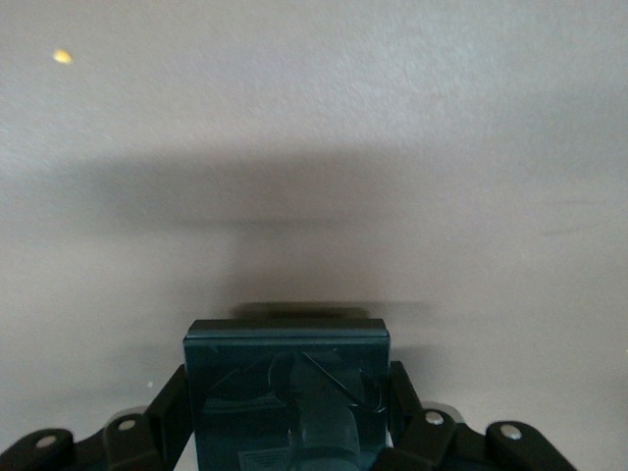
Is the spot at 41,347 nearer the camera than the spot at 310,146 is? Answer yes or no.
No.
If I'm looking through this camera, how far away is the spot at 184,56?
Approx. 13.2 centimetres.
how far away is the spot at 184,56 from the phone at pixel 287,378
Approx. 11.7 centimetres.
